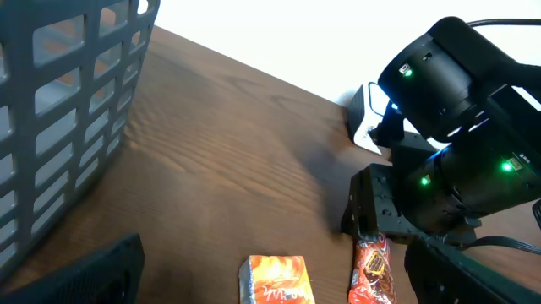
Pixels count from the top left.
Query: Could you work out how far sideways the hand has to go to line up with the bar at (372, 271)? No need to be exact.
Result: 10 cm right
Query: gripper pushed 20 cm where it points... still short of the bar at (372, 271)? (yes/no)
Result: No
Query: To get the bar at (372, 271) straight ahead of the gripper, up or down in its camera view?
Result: Down
